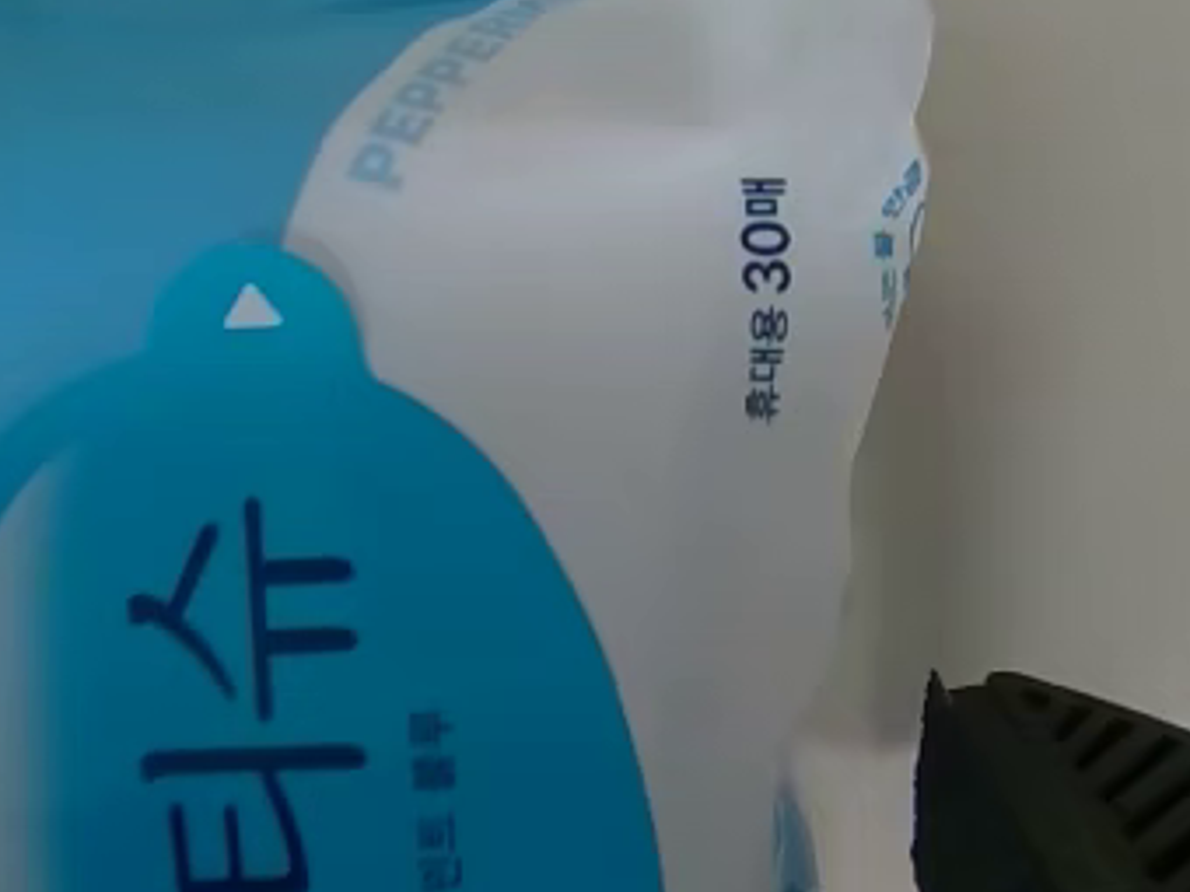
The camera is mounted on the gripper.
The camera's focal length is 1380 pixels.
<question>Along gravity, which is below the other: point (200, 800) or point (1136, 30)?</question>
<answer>Point (1136, 30).</answer>
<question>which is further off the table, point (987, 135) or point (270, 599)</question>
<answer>Point (270, 599).</answer>
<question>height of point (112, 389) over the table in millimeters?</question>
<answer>Roughly 54 mm.</answer>
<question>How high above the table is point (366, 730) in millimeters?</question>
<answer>Roughly 55 mm.</answer>
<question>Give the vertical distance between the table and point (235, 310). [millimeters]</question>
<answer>Roughly 53 mm.</answer>
